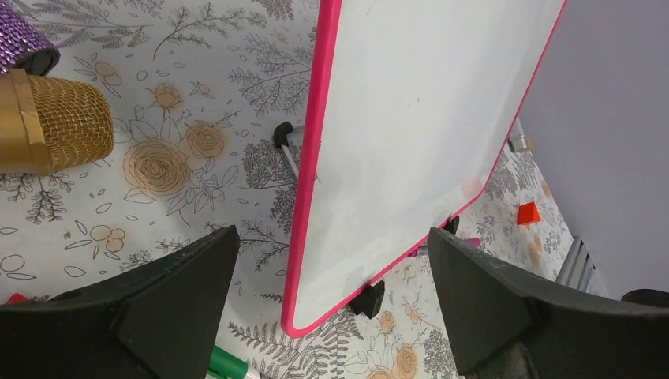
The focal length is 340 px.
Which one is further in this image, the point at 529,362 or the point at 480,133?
the point at 480,133

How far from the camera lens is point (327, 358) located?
0.25 m

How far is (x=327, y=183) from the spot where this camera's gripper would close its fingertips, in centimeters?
2.6

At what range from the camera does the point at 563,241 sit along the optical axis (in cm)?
66.5

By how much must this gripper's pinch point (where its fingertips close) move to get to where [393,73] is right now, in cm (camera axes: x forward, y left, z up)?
(1.4, -3.0, 7.7)

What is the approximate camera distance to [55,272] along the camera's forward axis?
0.17 meters

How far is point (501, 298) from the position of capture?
8.3cm

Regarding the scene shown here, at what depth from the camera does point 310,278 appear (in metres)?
0.19

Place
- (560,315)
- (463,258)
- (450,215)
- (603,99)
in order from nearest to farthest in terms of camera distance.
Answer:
(560,315) < (463,258) < (450,215) < (603,99)

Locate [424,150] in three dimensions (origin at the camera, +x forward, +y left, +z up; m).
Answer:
(0.237, -0.061, 0.030)

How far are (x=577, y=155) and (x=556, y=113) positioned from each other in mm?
99

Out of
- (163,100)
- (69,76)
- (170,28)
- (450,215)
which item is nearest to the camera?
(69,76)

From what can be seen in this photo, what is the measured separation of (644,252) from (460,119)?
2.257ft

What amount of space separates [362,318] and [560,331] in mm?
236

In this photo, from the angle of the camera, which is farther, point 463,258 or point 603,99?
point 603,99

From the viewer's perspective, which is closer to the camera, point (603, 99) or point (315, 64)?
point (315, 64)

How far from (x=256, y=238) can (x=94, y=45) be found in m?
0.16

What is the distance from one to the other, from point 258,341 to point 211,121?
15.9 cm

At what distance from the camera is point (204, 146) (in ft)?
0.80

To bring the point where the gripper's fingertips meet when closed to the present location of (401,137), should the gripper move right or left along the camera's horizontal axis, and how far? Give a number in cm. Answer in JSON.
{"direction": "right", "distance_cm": 4.1}

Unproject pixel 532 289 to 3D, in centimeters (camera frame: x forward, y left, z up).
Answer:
(8.1, -4.8, -2.3)

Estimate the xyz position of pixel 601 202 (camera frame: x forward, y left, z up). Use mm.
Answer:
(697, -551, -20)

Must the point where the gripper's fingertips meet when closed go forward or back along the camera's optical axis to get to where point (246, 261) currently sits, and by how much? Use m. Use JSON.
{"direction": "forward", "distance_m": 0.085}

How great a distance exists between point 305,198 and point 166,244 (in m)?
0.11

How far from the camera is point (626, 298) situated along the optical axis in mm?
456

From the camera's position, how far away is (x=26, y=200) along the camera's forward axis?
170mm

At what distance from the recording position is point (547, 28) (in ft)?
1.14
